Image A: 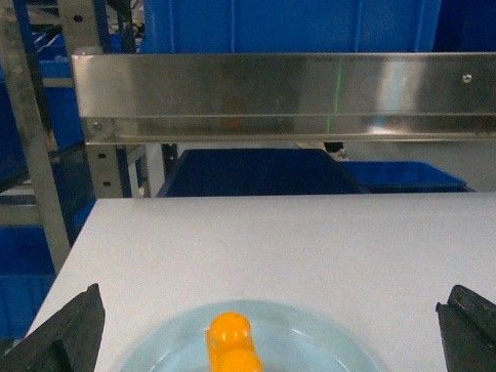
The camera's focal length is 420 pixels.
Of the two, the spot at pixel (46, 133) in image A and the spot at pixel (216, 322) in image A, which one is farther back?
spot at pixel (46, 133) in image A
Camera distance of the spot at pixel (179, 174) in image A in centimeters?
83.9
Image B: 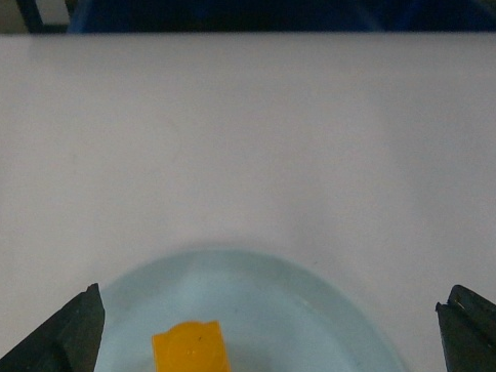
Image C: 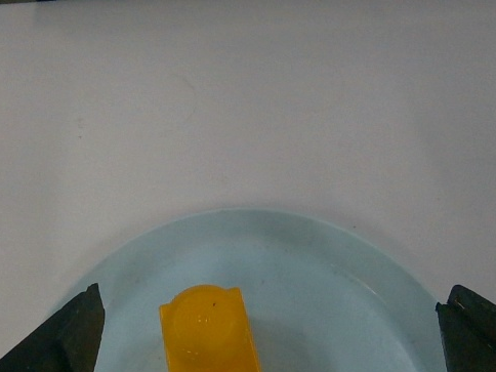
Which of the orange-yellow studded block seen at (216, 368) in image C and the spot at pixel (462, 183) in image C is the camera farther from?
spot at pixel (462, 183) in image C
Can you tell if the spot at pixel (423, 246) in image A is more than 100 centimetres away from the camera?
no
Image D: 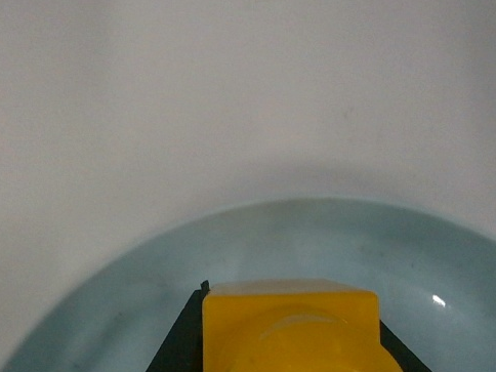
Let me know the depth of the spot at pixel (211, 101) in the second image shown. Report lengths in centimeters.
32.5
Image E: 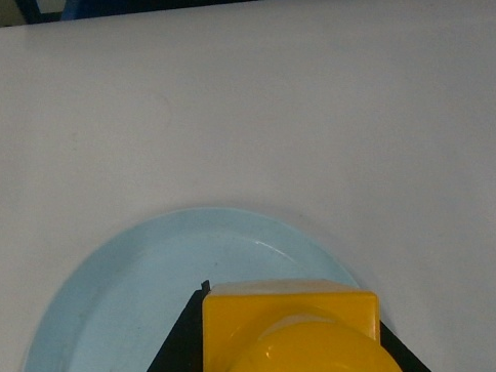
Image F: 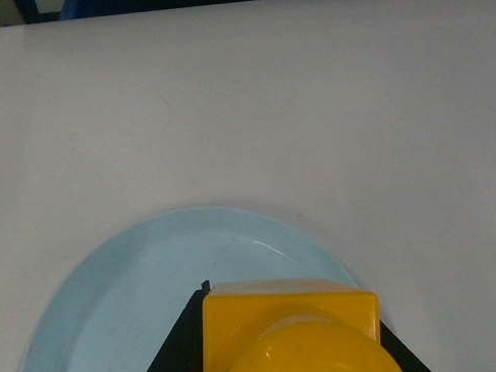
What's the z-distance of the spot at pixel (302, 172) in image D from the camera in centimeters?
12.9
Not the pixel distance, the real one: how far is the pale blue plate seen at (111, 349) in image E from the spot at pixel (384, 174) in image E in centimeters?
20.4
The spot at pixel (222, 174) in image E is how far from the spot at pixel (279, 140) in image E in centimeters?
5.0
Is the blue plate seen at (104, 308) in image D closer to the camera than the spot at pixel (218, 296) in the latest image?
no
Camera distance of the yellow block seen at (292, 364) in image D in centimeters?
5.8
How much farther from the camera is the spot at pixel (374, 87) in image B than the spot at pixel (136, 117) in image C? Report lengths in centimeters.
9.2
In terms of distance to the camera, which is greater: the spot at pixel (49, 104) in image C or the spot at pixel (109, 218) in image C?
spot at pixel (49, 104) in image C
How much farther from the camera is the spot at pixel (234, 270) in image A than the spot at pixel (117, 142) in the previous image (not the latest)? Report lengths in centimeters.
9.9
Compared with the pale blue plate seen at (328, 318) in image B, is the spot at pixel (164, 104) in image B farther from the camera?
yes
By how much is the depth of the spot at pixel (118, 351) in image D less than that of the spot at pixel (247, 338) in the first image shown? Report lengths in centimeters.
13.8
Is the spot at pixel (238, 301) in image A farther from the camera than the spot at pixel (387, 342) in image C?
yes
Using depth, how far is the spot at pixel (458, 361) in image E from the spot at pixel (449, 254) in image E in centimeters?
6.3
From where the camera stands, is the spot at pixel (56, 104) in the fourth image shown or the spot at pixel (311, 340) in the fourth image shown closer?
spot at pixel (311, 340) in the fourth image shown
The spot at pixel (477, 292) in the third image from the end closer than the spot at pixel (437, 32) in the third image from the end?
yes
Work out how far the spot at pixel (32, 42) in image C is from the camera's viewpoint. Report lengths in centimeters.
31.0
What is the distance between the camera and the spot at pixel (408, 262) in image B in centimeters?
25.3
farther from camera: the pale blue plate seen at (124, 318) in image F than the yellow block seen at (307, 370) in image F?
yes
